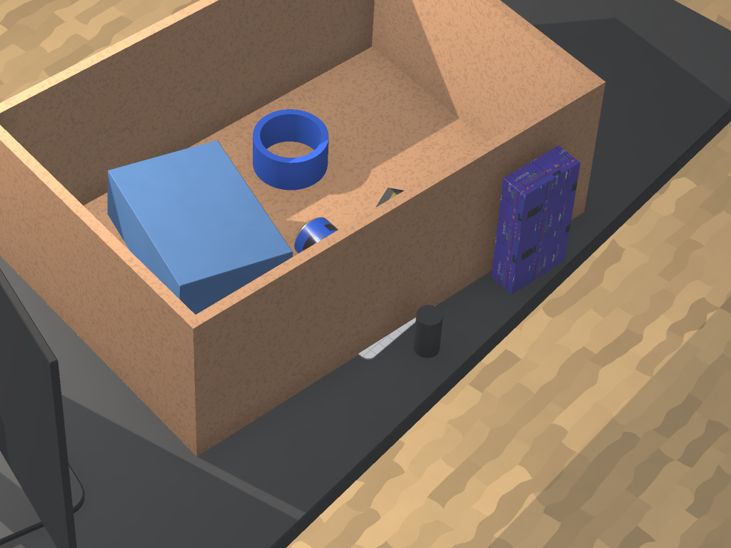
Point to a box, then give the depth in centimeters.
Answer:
(194, 223), 251.3 centimeters

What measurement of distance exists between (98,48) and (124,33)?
6.3 centimetres

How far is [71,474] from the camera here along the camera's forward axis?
242.1 centimetres

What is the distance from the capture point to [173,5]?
13.962 ft

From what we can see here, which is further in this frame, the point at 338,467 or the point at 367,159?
the point at 367,159

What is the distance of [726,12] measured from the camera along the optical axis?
430.6 centimetres

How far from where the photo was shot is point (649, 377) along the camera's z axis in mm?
3689

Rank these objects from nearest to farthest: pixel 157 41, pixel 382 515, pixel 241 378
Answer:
pixel 241 378
pixel 157 41
pixel 382 515

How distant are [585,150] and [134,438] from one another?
2.089 ft

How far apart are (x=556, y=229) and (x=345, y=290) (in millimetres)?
298

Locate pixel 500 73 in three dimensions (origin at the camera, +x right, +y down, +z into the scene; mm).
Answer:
(164, -245, 2702)

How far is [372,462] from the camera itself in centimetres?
248.7

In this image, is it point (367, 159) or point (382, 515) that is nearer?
point (367, 159)

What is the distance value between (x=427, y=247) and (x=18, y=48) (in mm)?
1832

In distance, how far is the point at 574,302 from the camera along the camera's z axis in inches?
149.31

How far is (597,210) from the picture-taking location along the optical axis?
8.960 ft

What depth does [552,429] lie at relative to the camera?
11.837 feet

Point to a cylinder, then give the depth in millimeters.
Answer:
(427,331), 2528 millimeters

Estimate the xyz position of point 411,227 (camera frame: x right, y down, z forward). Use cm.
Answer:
(5.1, -5.2, 246.7)
